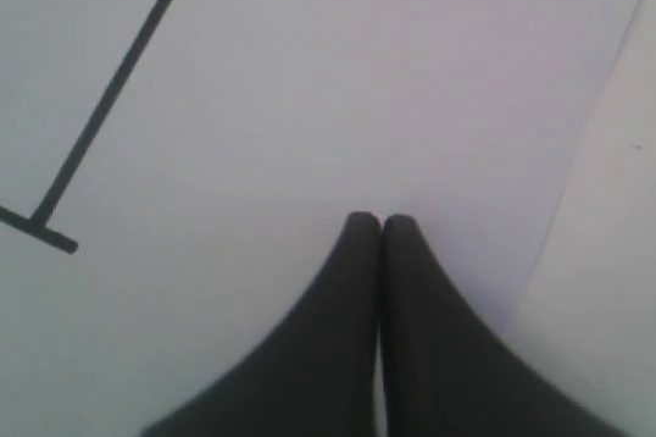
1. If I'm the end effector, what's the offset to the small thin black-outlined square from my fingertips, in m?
0.075 meters left, then 0.008 meters up, then 0.014 meters forward.
